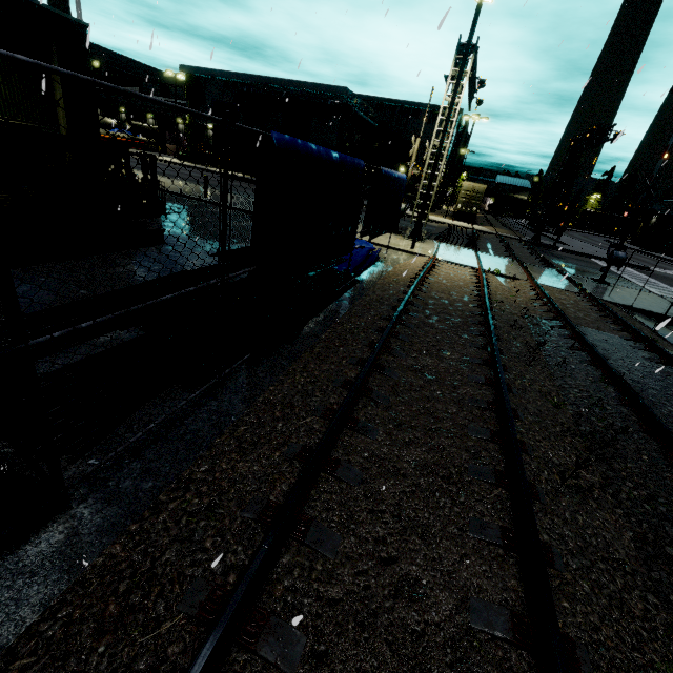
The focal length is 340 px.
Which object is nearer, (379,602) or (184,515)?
(379,602)

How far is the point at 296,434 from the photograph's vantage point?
3.88 meters

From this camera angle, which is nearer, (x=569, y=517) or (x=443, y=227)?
(x=569, y=517)

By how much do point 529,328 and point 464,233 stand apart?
22.2 meters

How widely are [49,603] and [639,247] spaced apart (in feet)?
269

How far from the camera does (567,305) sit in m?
11.8

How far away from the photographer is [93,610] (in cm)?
223

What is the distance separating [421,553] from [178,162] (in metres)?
50.5

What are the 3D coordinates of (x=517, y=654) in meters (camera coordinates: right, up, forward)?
(1.27, -2.23, 2.36)

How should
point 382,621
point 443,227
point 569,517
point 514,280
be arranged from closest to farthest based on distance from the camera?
1. point 382,621
2. point 569,517
3. point 514,280
4. point 443,227

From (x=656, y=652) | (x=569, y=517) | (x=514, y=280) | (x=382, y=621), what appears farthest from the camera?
(x=514, y=280)

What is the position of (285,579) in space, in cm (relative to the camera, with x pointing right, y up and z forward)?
(-38, -182, 252)

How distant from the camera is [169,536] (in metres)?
2.71

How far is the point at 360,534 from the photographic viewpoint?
295cm

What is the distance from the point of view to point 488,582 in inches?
109

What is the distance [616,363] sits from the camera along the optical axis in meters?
7.71

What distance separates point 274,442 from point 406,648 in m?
2.09

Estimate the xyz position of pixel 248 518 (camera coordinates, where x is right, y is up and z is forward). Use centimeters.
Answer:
(-75, -156, 288)

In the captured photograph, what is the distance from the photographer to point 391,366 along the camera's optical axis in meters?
5.69

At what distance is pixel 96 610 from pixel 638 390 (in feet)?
28.7

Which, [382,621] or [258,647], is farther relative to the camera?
[382,621]

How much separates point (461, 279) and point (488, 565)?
36.5 feet

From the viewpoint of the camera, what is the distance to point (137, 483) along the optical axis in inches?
125
